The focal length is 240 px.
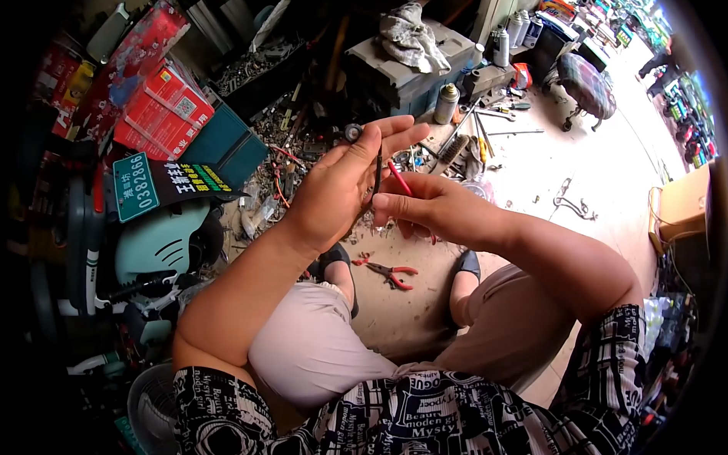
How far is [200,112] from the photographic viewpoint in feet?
1.33

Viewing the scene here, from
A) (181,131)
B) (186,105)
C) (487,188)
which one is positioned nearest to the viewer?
(186,105)

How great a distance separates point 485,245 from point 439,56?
1.682ft

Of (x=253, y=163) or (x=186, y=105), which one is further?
(x=253, y=163)

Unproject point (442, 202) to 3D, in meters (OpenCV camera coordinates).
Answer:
(0.069, -0.021, 0.198)

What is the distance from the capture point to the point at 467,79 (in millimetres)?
625

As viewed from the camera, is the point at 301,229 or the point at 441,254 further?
the point at 441,254

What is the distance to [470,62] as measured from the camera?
1.961ft

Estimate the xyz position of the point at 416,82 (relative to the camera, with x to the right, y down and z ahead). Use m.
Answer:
(0.129, -0.356, 0.496)

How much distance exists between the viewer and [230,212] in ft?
2.56

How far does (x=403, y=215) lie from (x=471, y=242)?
68 mm

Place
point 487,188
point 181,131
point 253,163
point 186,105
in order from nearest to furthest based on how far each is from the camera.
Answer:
point 186,105 < point 181,131 < point 487,188 < point 253,163

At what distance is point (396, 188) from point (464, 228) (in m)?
0.08

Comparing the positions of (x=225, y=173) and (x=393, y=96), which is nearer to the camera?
(x=393, y=96)

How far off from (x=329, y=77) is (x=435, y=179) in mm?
699

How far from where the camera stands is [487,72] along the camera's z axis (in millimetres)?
602

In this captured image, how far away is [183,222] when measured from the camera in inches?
17.69

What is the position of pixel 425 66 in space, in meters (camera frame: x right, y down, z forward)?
(0.147, -0.386, 0.458)

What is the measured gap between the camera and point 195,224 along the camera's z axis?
1.559 feet

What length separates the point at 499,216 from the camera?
18.7 cm

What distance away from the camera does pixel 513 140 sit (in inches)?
27.35

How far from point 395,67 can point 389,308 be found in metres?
0.66

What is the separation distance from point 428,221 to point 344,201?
0.07 meters
